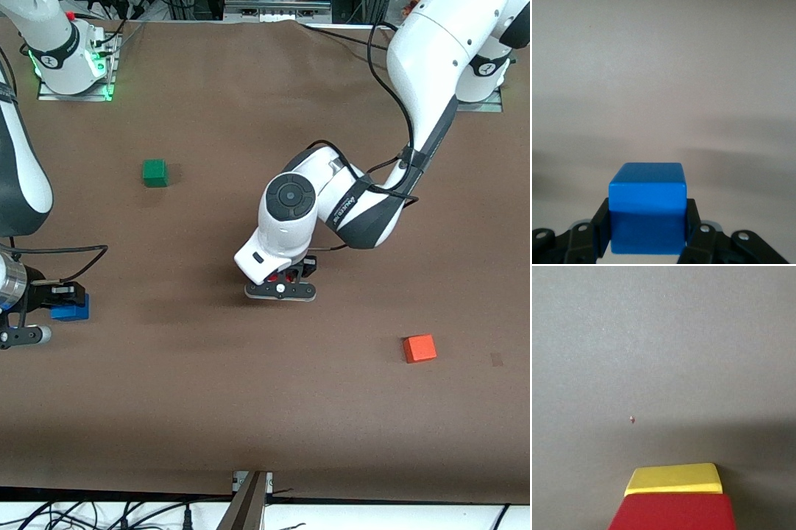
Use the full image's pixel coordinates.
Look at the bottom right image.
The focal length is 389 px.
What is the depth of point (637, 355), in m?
0.234
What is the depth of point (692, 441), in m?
0.240
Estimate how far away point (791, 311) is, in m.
0.235
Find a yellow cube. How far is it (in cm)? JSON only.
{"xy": [673, 479], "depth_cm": 20.8}
